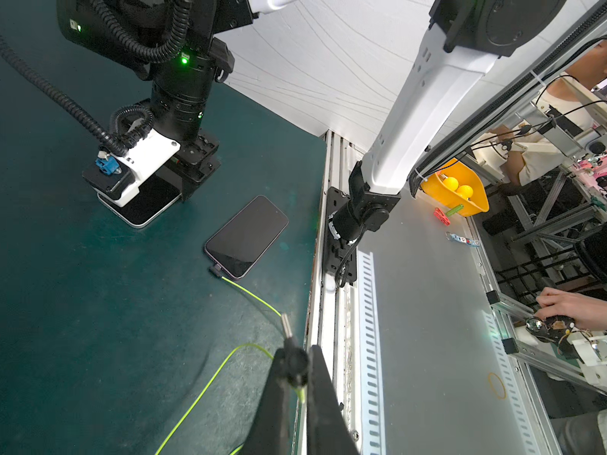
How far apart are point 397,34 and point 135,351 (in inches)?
26.34

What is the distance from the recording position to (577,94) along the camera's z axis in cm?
62.3

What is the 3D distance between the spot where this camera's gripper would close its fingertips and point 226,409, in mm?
253

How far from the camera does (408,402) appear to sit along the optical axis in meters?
0.41

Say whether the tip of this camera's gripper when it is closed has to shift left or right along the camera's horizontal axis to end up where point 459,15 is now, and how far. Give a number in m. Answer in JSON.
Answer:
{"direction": "right", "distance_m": 0.146}

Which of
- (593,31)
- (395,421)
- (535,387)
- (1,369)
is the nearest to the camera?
(1,369)

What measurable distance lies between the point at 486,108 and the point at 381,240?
389mm

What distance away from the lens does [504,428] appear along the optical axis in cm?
48.9

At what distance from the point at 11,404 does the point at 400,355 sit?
0.48 metres

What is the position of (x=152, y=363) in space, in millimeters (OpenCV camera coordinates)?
(-163, 137, 272)

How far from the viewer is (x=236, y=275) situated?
365mm

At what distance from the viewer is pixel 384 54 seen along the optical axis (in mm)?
548

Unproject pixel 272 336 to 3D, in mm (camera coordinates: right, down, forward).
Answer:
(-44, 139, 352)

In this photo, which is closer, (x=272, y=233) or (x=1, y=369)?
(x=1, y=369)

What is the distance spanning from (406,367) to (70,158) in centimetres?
58.4

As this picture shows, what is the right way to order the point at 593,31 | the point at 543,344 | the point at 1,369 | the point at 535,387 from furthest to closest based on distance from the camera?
1. the point at 543,344
2. the point at 535,387
3. the point at 593,31
4. the point at 1,369

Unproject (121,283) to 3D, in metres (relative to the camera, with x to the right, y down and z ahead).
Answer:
(-0.213, 0.060, 0.292)

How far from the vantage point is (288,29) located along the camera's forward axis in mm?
525

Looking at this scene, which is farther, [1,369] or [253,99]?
[253,99]

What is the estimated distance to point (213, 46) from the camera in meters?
0.24

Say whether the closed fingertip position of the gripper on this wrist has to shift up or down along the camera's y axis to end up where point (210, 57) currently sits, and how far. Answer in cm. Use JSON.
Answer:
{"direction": "up", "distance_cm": 20.5}

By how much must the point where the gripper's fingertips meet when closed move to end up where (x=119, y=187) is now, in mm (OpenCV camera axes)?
(-177, -85, 145)

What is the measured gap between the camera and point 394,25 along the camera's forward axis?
51.0cm

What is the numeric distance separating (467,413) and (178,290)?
20.35 inches

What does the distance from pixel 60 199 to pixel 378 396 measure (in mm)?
495

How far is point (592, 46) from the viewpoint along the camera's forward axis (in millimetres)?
494

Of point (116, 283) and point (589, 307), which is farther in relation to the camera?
point (589, 307)
